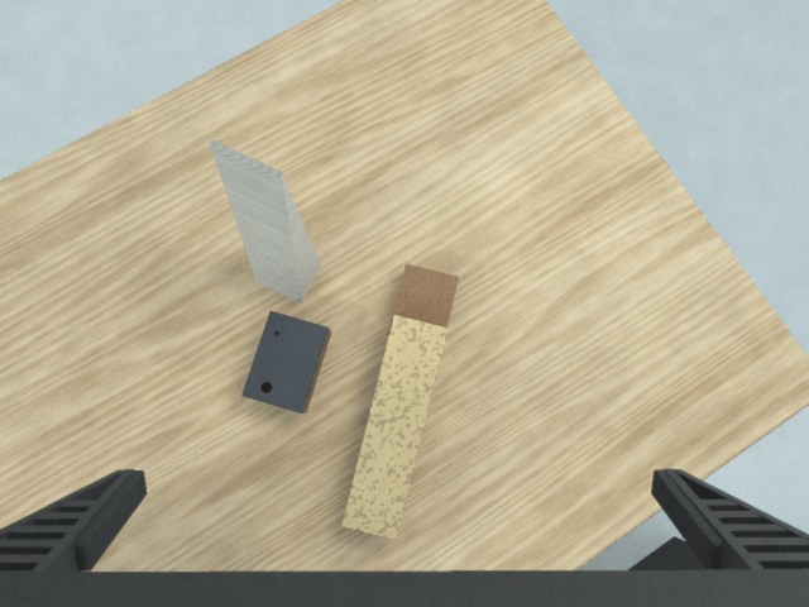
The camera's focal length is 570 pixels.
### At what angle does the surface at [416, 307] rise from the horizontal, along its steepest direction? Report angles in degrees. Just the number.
0

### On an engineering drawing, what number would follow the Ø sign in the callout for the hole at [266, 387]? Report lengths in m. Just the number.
0.009

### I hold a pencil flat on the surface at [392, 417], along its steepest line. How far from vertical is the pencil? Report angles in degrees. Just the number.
81

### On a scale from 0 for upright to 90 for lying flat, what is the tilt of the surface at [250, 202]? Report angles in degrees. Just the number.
11

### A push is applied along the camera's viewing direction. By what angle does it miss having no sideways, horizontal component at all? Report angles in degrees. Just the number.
11

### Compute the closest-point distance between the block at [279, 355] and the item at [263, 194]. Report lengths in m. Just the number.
0.016

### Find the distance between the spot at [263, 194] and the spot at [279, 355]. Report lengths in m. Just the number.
0.161

